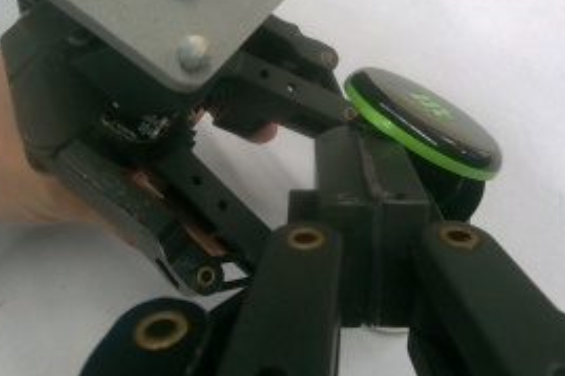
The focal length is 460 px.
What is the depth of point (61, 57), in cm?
9.5
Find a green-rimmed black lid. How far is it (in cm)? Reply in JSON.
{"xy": [425, 122], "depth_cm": 12.4}
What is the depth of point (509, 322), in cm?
6.5
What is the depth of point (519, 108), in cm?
24.8
